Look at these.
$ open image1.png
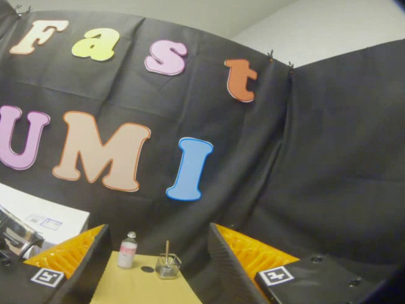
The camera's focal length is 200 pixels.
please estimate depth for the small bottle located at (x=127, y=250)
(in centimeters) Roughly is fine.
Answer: 60
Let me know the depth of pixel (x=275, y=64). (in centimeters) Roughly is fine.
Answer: 97
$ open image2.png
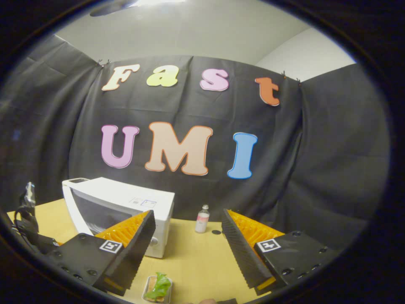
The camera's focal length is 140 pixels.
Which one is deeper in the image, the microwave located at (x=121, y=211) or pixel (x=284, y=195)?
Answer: pixel (x=284, y=195)
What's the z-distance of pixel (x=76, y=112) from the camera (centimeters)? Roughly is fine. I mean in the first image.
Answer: 66
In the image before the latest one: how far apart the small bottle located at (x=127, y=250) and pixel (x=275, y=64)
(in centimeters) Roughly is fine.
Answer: 124
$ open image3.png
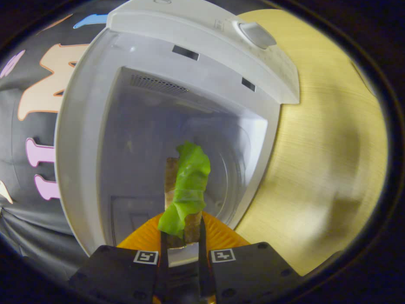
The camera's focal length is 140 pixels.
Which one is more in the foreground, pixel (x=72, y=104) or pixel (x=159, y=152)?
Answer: pixel (x=72, y=104)
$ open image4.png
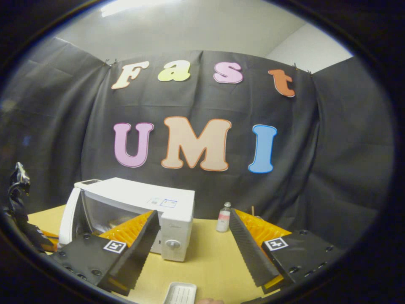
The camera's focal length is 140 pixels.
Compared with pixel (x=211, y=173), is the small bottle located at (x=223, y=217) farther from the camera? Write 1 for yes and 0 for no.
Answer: 0
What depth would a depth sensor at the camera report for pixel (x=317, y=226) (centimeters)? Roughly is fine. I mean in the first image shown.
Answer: 62
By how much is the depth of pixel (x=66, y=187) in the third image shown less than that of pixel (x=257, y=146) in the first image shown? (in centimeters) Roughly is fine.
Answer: 82
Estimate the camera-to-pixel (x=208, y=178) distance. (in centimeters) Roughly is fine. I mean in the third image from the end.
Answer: 76
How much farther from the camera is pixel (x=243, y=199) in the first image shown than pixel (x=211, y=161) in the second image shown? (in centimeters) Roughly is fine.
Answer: 14
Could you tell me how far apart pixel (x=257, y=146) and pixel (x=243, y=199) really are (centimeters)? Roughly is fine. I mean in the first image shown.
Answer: 29
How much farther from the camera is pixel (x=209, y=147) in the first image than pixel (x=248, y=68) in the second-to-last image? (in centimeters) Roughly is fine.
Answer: 74
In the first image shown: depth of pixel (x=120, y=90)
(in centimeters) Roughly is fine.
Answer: 74
